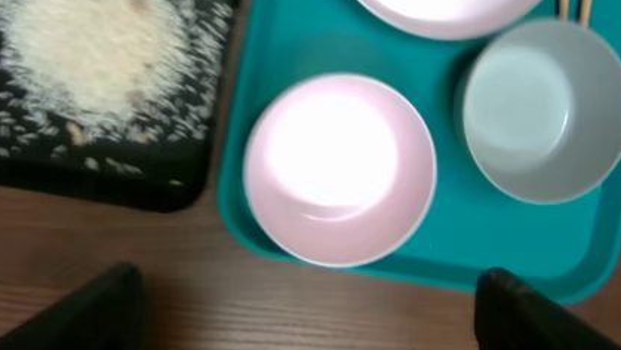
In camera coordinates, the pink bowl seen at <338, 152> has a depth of 0.339 meters.
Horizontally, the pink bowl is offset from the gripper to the right.
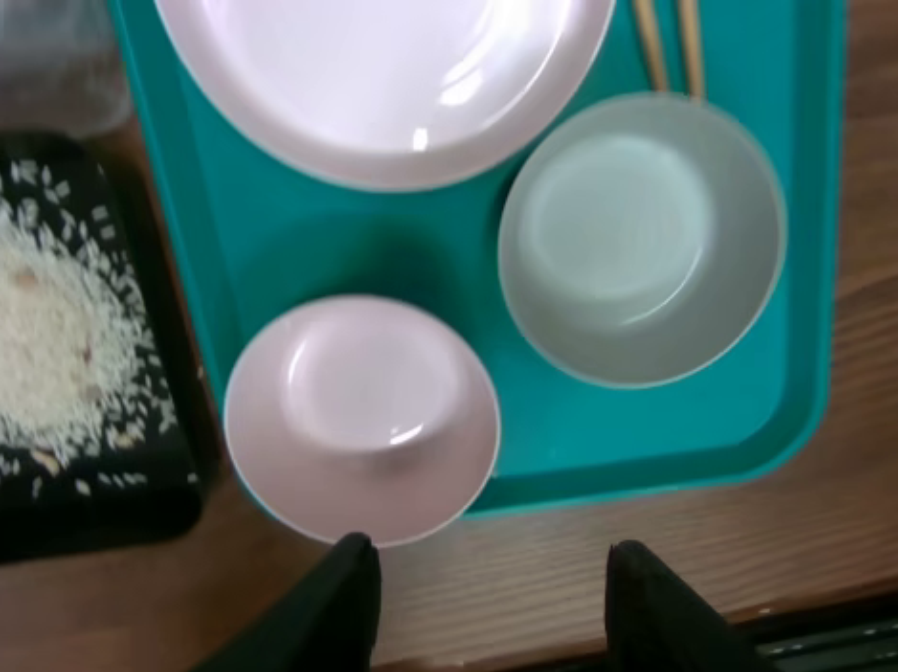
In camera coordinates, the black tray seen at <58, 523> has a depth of 0.323 meters.
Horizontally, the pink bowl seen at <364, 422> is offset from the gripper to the left.
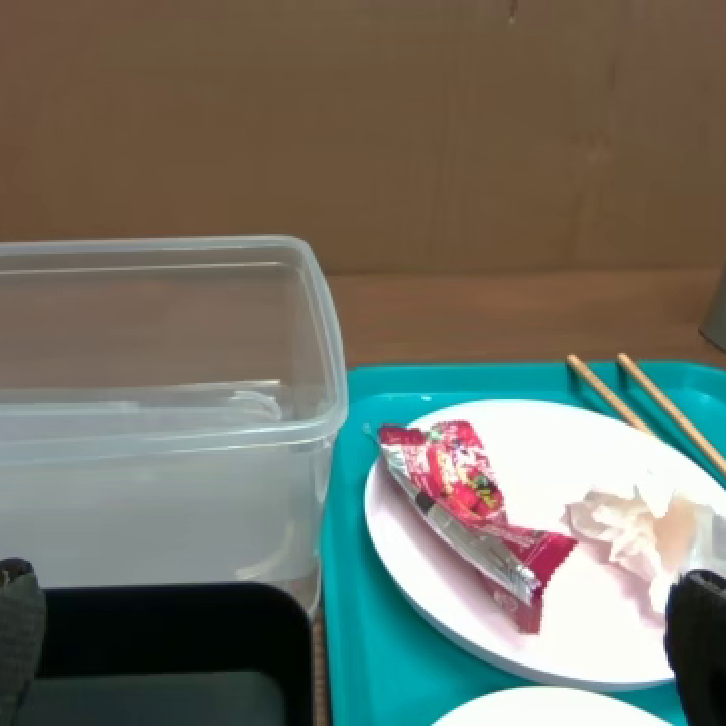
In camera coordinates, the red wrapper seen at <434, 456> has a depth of 0.349 meters.
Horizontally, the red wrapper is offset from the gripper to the right.
